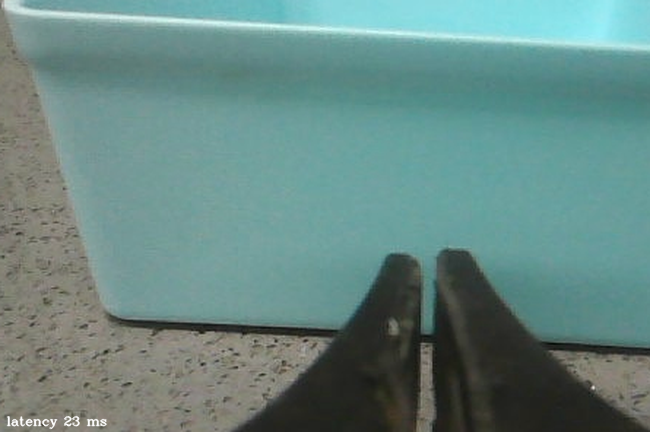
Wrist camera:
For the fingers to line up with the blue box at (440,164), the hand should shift 5 millimetres right.
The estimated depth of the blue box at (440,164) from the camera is 194 millimetres.
